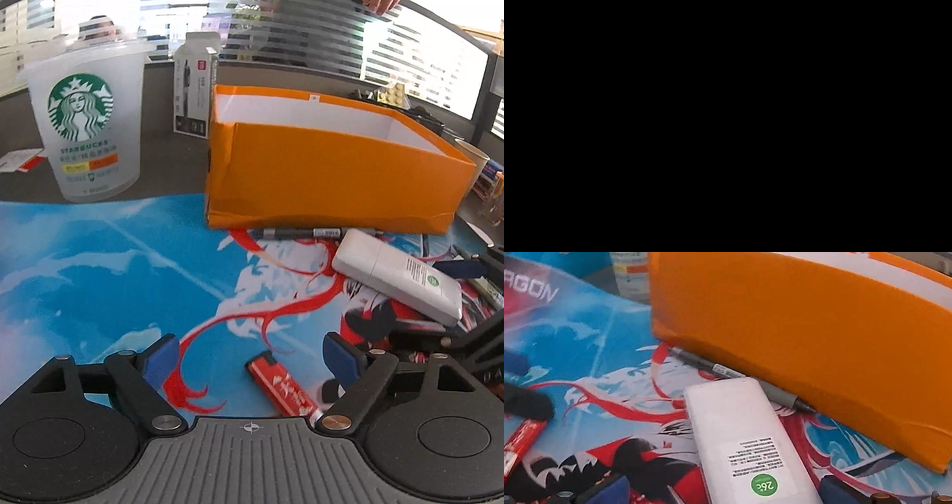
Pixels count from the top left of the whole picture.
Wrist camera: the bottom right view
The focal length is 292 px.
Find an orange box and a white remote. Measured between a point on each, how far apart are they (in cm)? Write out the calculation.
Orange box: at (812, 313), depth ≈ 16.5 cm
White remote: at (753, 462), depth ≈ 14.8 cm
Offset across the image ≈ 9.3 cm
Depth offset = 16.5 - 14.8 = 1.7 cm
Straight-line distance = √(offset across the image² + depth offset²) = √(9.3² + 1.7²) = 9.5 cm
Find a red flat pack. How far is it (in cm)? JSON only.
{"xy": [513, 454], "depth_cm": 15.6}
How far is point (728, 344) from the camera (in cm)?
22.2
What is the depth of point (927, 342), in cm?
12.6
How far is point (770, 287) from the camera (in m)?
0.174
